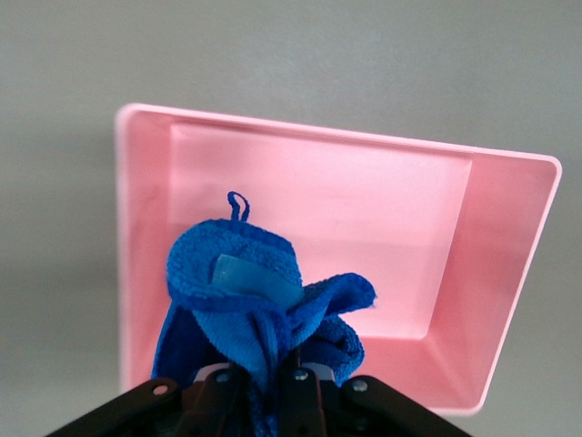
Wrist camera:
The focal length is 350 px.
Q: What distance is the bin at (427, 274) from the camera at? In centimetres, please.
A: 38.6
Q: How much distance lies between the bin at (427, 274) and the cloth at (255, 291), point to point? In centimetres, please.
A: 29.5
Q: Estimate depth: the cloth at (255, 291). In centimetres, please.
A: 14.3
